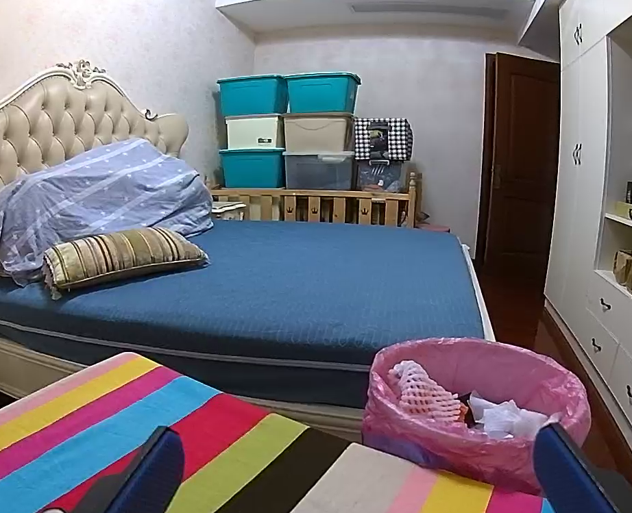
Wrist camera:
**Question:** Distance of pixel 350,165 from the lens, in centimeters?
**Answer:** Depth: 330.7 centimeters.

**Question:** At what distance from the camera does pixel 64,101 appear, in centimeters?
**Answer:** Looks like 187.6 centimeters.

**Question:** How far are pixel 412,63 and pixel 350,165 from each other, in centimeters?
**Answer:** Somewhere around 144.6 centimeters.

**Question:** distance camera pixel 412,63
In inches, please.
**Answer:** It's about 149.4 inches away.

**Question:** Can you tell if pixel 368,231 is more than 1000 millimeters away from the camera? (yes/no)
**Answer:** Yes.

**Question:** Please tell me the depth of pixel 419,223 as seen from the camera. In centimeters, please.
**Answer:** Pixel 419,223 sits about 371.1 centimeters away.

